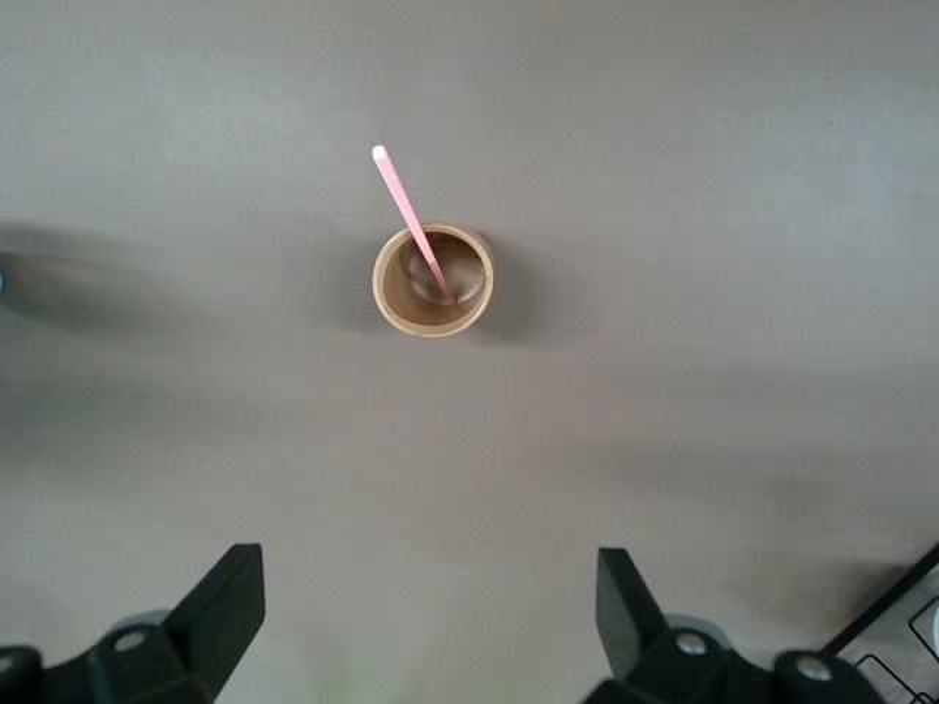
Q: A gripper heading camera-left to come level with the tan cup near (408, 297) halts here. Which error is this, stopped short or overshot?
A: Stopped short
Q: Which of the pale-pink chopstick near (379, 153) or the tan cup near (408, 297) sits with a smaller gap to the image's lower border?
A: The tan cup
Q: Lowering the maximum range of a depth filter until one of the pale-pink chopstick near (379, 153) or the tan cup near (408, 297) is dropped, which goes first?
A: The tan cup
